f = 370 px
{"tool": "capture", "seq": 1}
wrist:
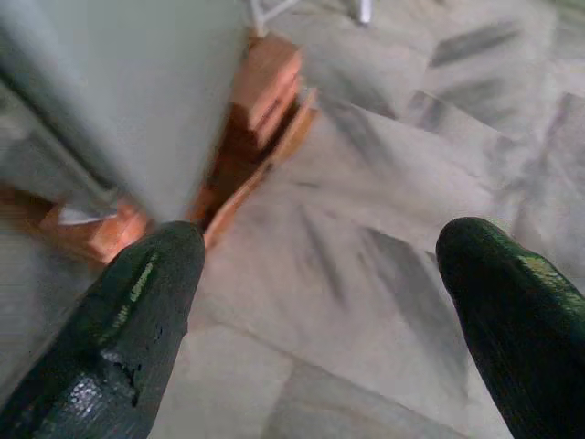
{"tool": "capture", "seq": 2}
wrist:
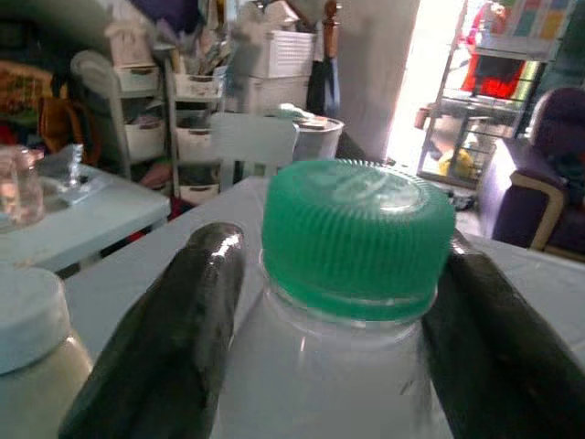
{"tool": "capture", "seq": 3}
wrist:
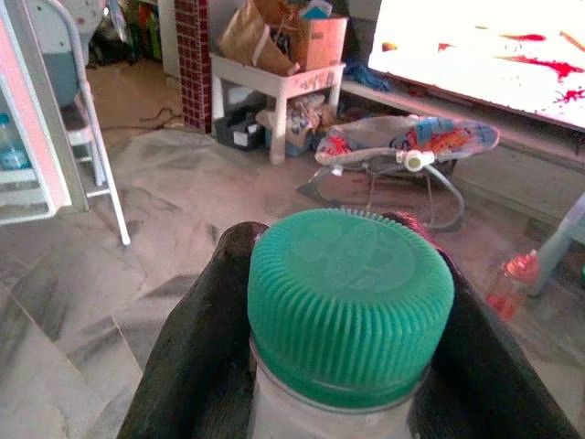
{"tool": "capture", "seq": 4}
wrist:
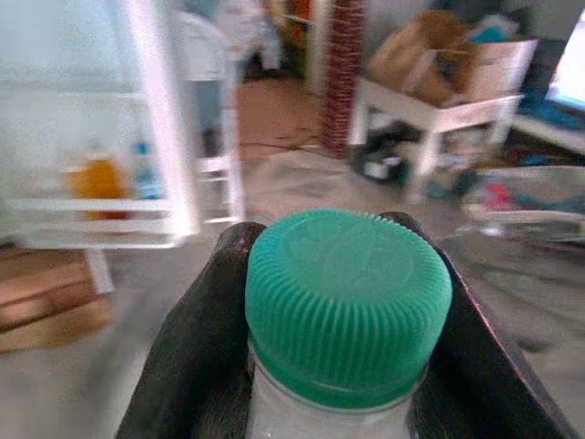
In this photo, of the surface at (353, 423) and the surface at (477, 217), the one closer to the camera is the surface at (353, 423).
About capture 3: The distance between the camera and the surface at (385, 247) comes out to 2.6 inches.
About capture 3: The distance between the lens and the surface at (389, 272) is 2.4 inches.
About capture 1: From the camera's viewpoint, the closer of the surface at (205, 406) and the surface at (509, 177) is the surface at (205, 406).
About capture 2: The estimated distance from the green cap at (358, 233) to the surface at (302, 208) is 0.4 inches.
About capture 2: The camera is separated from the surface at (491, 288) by 2.6 inches.
